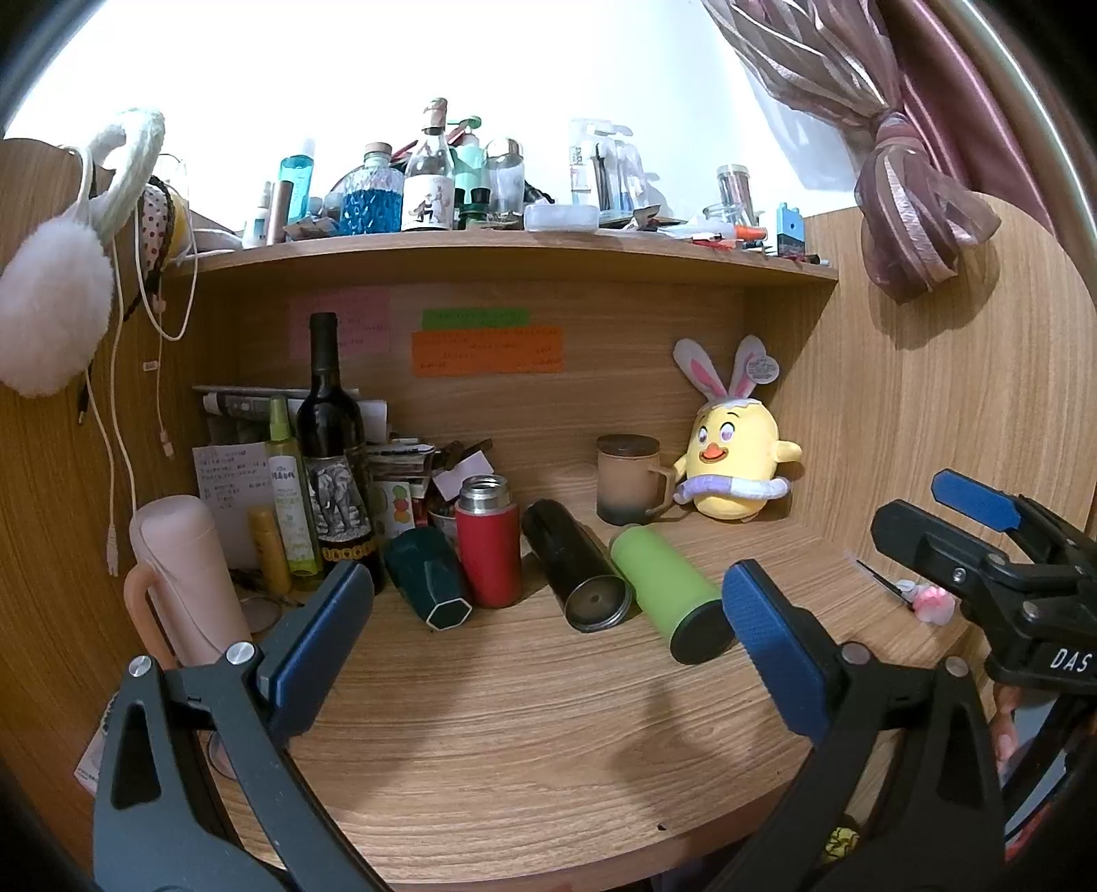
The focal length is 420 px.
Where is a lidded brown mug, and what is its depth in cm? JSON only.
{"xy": [629, 479], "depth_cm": 55.5}
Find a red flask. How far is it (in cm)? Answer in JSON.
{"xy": [487, 543], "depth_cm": 37.7}
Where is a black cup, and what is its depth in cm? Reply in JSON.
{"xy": [574, 571], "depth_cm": 36.6}
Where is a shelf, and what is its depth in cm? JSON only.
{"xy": [508, 248], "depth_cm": 33.9}
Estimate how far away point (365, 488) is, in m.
0.387
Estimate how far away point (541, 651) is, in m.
0.335
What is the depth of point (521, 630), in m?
0.365
